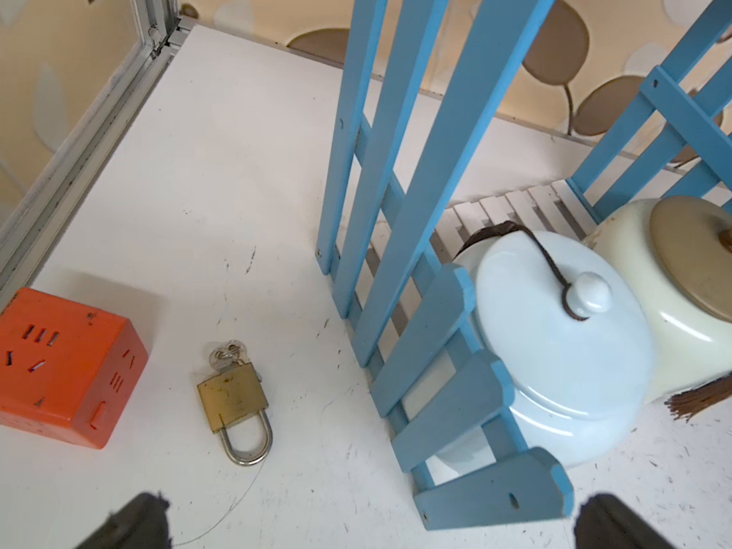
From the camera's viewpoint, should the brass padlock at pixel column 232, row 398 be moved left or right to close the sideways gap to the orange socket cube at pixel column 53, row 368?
Left
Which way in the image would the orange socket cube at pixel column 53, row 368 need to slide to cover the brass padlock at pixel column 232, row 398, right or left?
Right
